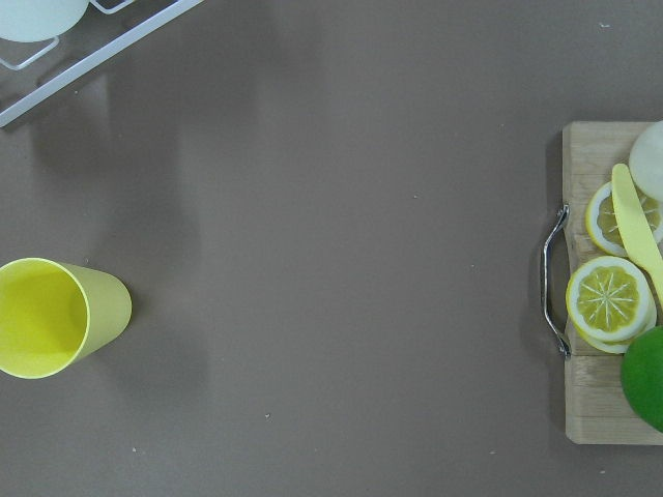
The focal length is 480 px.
Operator: How far away does pixel (297, 173) sit from the point where this was shot? A rough figure will do. Reply in plain English.
Robot: 380 mm from the camera.
Operator: What's the distance to pixel (61, 222) from the camera position? A rough figure will do. Reply in plain English.
Robot: The camera is 386 mm from pixel (61, 222).
Operator: Checking: how far is pixel (146, 197) from my camera right now? A rough figure will do. Reply in plain English.
Robot: It's roughly 384 mm from the lens.
Operator: I need to know: is pixel (523, 119) over 590 mm from the camera?
Robot: no
Operator: distance camera pixel (404, 455)
A rough figure will do. Reply in plain English.
Robot: The camera is 367 mm from pixel (404, 455).
Operator: how far is it pixel (61, 222) to pixel (414, 285)
A rough figure will do. Reply in plain English.
Robot: Somewhere around 286 mm.
Operator: Camera-to-pixel (56, 148) range? A rough figure will do. Reply in plain English.
Robot: It's about 389 mm away.
